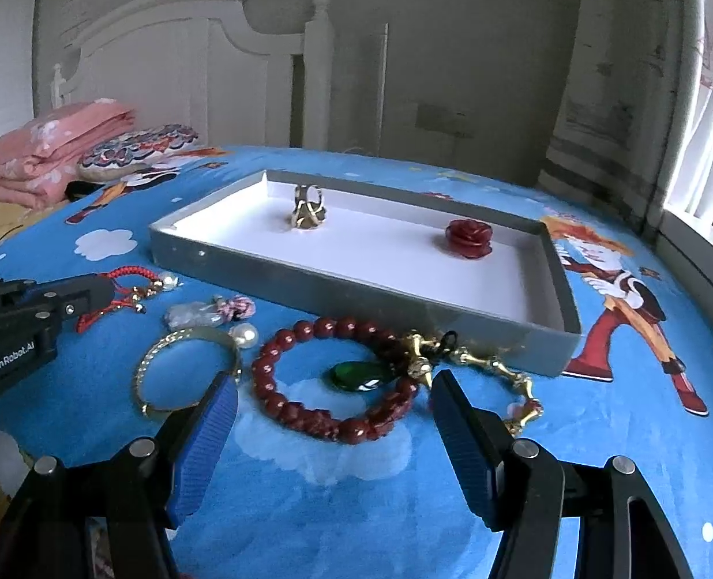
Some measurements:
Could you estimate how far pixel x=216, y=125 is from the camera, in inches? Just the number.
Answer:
42.4
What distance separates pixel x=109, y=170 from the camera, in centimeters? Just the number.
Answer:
70.9
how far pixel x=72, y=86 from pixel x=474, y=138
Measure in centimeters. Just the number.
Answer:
180.2
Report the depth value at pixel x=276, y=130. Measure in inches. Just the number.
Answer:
41.0
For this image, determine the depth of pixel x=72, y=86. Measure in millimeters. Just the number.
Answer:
1094
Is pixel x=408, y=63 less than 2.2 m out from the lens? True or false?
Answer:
true
